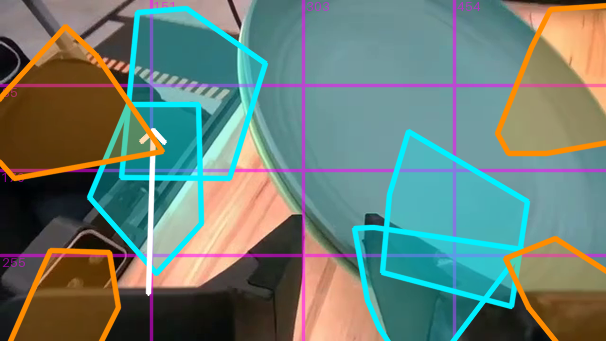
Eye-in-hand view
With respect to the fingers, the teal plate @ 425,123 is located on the right.
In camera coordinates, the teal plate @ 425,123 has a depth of 7 inches.
